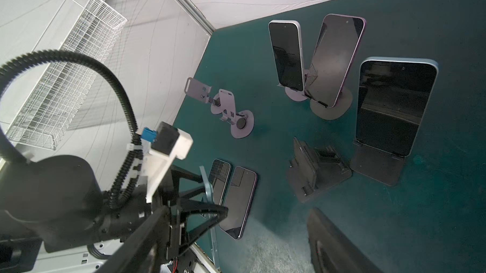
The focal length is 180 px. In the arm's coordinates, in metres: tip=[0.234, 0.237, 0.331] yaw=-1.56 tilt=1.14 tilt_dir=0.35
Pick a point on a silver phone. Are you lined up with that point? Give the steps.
Silver phone: pixel (243, 183)
Going straight down, the gripper lands at: (343, 230)
Offset right in the picture ≈ -0.199 m
Offset up in the picture ≈ 0.102 m
Picture right, in the arm's axes = (cos(yaw), sin(yaw)) = (cos(-1.56), sin(-1.56)) = (0.011, -1.000)
Picture up, in the arm's axes = (-sin(yaw), cos(yaw)) = (1.000, 0.011)
Move = offset right × picture right + offset up × picture up = -0.199 × (0.011, -1.000) + 0.102 × (1.000, 0.011) = (0.100, 0.200) m
New position = tip + move = (0.234, 0.237) + (0.100, 0.200) = (0.334, 0.437) m
Length of the move = √(0.100² + 0.200²) = 0.224 m
Lined up (within 0.02 m)? 0.224 ≥ 0.02, so no
